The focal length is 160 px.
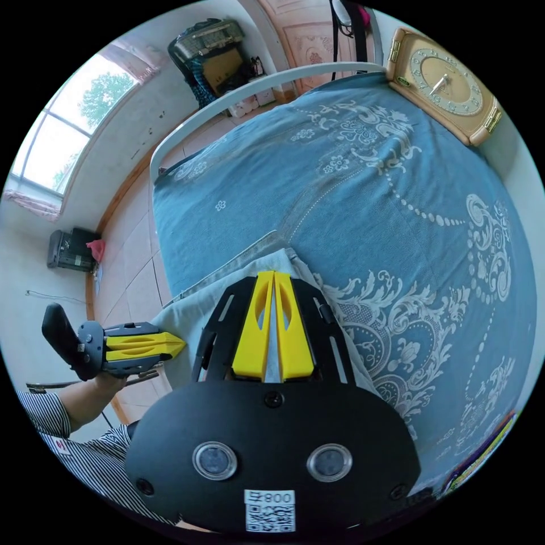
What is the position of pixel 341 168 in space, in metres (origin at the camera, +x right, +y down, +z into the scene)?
(0.137, -0.225, 0.269)

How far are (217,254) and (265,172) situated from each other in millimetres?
213

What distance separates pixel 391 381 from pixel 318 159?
0.466 metres

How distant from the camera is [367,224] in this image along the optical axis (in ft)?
0.813

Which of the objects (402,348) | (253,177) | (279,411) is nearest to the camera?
(279,411)

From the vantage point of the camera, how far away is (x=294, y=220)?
11.18 inches

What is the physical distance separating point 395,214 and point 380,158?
141mm

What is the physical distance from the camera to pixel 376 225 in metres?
0.243

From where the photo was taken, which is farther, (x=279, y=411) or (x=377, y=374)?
(x=377, y=374)

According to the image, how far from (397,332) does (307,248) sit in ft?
0.710

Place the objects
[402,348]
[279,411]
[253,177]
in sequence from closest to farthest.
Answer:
[279,411] < [402,348] < [253,177]

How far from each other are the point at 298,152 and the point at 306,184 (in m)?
0.101

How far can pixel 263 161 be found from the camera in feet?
1.048

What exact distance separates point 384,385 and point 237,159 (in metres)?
0.593

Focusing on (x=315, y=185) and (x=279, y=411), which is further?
(x=315, y=185)

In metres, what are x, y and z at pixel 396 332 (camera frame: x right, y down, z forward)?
(0.206, 0.095, 0.214)

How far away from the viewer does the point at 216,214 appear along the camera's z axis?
332 mm

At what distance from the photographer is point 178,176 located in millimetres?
383

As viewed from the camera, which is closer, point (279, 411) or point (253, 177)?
point (279, 411)

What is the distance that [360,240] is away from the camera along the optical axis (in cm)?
24.9

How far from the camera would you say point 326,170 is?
27.7 cm

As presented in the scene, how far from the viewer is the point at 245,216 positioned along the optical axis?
0.313 meters

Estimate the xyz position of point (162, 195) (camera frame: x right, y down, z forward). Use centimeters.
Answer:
(-36.0, -25.9, 39.5)
